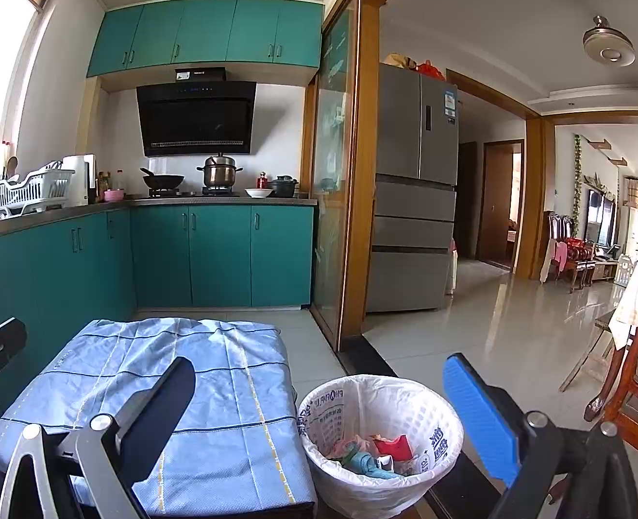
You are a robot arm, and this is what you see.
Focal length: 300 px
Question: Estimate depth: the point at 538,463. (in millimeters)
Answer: 50

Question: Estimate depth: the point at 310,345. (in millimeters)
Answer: 1648

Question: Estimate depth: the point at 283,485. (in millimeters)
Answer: 288

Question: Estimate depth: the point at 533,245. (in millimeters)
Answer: 3410

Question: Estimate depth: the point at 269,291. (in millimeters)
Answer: 2070

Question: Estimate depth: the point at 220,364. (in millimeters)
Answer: 553

